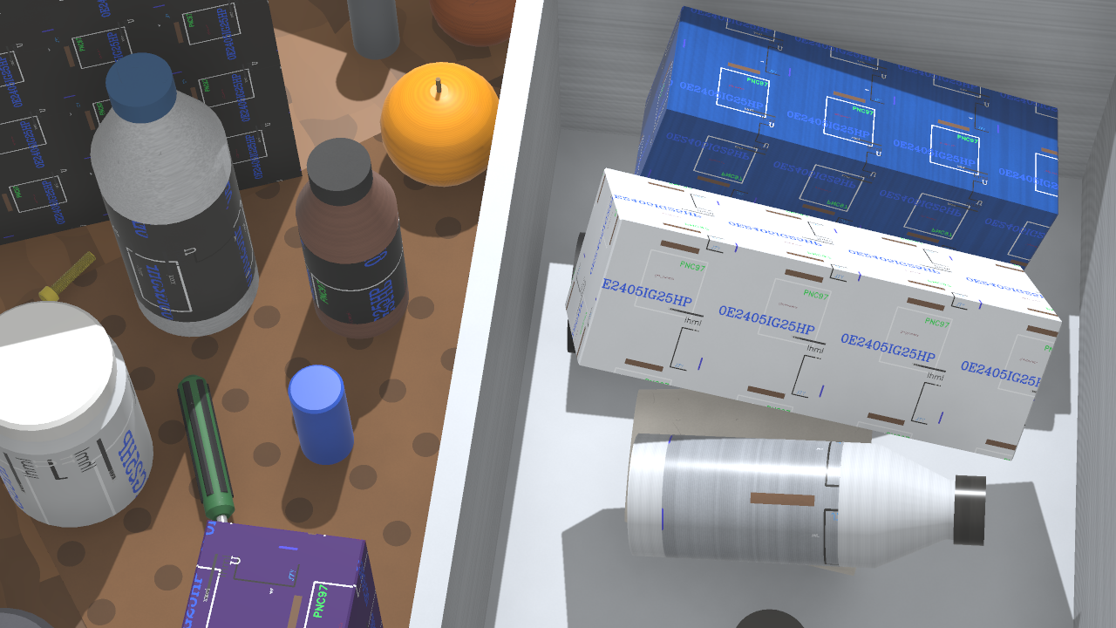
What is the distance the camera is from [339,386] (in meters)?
1.119

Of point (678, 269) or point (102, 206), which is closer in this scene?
point (678, 269)

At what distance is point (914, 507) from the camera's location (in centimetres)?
100.6

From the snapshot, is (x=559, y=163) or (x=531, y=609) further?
(x=559, y=163)

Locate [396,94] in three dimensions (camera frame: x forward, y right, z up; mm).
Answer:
(1210, -83, 112)

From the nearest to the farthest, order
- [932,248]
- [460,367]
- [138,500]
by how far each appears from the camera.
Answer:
[460,367]
[932,248]
[138,500]

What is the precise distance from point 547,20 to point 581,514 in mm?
238

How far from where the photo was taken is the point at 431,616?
93.7cm

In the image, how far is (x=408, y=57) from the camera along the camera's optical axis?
4.222ft

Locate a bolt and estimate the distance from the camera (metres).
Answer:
(66, 278), 1.210 metres

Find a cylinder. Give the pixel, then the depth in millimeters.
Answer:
(321,414), 1115 millimeters

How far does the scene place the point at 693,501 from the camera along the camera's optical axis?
3.331 feet

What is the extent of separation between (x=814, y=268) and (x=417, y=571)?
0.259 meters

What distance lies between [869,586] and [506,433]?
0.187m

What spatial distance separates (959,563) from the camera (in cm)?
112.6

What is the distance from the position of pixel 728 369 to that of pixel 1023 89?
25.9 cm

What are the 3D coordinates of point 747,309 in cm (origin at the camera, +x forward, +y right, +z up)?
(101.2, 8.1, 0.2)

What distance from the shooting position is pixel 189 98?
1.099 metres

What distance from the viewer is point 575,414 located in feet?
3.839
